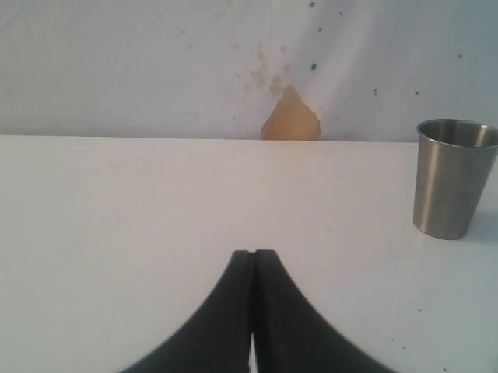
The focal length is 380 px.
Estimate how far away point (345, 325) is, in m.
0.33
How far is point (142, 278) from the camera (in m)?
0.38
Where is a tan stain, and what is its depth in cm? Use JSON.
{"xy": [292, 120], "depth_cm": 69.1}
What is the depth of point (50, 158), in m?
0.64
